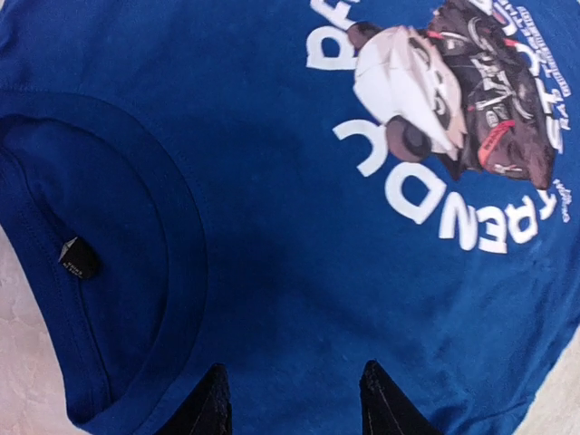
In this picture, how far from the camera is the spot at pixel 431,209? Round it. 15 cm
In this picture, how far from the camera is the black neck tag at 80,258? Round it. 11 cm
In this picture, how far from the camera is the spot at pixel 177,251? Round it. 13 cm
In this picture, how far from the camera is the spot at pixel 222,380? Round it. 9 cm
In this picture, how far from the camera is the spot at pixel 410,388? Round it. 15 cm
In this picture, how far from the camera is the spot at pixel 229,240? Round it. 13 cm
